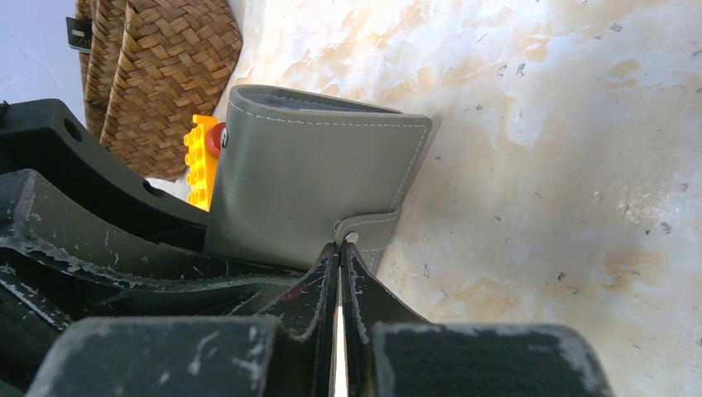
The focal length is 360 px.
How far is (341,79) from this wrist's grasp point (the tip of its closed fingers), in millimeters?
100

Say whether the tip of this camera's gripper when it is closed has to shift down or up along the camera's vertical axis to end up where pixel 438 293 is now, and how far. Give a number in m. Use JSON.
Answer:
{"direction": "down", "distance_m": 0.019}

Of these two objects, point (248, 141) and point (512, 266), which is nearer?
point (248, 141)

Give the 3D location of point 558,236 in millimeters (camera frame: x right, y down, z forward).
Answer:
(69, 12, 119)

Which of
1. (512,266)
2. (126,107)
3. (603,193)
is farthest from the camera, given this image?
(126,107)

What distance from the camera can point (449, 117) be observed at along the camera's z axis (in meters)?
0.149

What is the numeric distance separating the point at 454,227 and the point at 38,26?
590 mm

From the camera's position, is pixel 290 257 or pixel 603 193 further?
pixel 290 257

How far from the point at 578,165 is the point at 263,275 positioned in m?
0.118

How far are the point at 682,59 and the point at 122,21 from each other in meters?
0.398

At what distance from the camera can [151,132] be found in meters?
0.314

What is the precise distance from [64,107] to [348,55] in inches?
5.14

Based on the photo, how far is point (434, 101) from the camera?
0.505ft

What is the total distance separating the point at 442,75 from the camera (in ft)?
0.495

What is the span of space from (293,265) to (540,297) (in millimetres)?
94

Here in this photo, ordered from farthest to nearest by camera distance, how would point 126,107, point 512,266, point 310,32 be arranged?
point 126,107
point 310,32
point 512,266

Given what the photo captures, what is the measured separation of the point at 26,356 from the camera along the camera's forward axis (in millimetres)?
92

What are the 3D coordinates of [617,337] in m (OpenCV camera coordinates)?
(0.080, 0.041, 0.107)

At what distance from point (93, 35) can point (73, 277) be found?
1.112 ft

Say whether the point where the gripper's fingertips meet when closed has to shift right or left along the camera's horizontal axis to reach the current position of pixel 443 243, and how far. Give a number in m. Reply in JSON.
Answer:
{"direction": "right", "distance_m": 0.043}

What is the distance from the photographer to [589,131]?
11.2cm

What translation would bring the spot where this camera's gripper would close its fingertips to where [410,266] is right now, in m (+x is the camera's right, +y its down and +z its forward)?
(0.031, 0.010, 0.015)

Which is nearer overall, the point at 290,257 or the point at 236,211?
the point at 236,211

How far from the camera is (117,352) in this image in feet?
0.103

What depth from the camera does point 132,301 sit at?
10.4 centimetres

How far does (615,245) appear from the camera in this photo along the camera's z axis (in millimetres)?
107

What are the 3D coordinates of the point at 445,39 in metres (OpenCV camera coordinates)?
(0.040, -0.068, 0.150)
